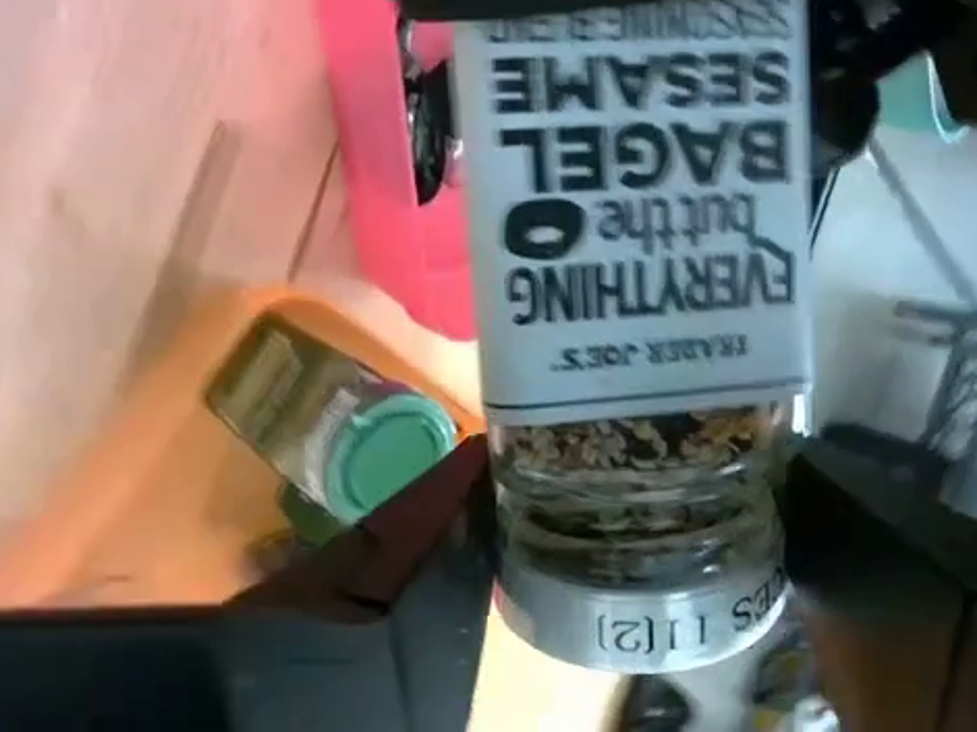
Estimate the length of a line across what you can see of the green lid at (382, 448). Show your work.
Physical size ≈ 4.3 cm
Endpoints: (327, 490), (438, 407)
Size in pixels = √((438 - 327)² + (490 - 407)²) = 139 px
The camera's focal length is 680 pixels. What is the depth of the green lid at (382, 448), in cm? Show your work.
Distance = focal length × physical size / size in pixels = 680 × 4.3 / 139 = 21.0 cm
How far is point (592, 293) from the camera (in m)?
0.08
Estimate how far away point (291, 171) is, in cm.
27.4
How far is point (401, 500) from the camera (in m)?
0.08
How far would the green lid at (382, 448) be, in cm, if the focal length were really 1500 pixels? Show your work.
Distance = focal length × physical size / size in pixels = 1500 × 4.3 / 139 = 46.4 cm
